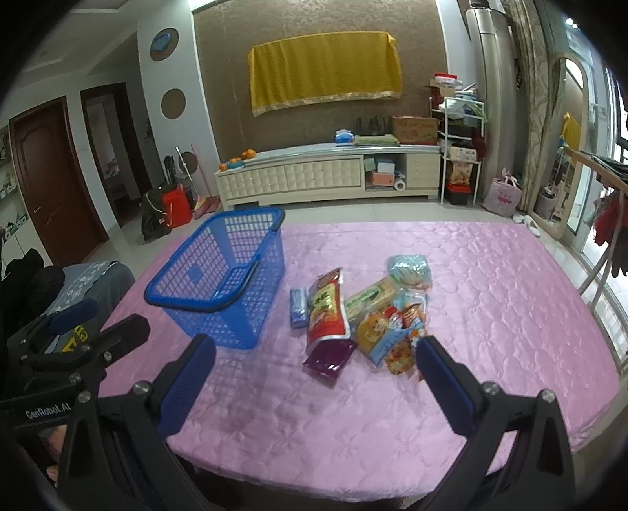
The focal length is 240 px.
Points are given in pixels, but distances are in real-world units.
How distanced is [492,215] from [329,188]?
1.268m

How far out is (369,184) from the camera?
1681 millimetres

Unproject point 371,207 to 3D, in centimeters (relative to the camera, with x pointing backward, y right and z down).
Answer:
(-163.3, 39.7, -42.4)

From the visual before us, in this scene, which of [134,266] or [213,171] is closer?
[134,266]

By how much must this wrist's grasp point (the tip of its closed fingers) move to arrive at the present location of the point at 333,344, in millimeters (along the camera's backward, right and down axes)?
(-213, 26, 78)

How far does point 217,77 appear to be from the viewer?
1.427 metres

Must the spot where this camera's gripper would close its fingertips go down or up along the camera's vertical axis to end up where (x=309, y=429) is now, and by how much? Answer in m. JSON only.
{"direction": "down", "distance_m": 0.163}

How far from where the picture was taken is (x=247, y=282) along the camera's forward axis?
28.9 centimetres

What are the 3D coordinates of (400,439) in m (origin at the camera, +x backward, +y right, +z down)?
(-0.220, 0.101, 0.205)

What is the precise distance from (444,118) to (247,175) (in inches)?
58.89

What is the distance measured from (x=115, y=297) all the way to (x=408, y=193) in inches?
73.78

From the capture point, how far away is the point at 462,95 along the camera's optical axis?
111.1 cm

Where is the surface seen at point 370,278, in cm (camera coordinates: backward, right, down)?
(-45.5, 10.6, 2.2)

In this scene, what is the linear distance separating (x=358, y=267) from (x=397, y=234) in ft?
0.516

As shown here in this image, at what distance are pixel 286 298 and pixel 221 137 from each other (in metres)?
1.979

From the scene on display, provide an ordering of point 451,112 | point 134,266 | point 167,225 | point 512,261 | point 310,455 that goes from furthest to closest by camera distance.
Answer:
1. point 167,225
2. point 134,266
3. point 451,112
4. point 512,261
5. point 310,455

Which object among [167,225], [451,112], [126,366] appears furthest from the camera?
[167,225]

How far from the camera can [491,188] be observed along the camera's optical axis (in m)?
1.357

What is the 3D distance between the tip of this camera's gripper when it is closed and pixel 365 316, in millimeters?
203

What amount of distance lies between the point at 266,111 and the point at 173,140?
964 millimetres

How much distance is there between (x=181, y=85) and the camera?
1.405 meters

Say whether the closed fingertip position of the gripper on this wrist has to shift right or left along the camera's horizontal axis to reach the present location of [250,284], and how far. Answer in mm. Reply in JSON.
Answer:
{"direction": "left", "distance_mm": 85}

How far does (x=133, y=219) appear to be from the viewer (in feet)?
7.902

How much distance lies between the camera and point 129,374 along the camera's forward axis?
12.37 inches

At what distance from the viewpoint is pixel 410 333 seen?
28.8 cm

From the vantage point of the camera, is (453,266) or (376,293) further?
(453,266)

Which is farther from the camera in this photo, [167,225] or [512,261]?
[167,225]
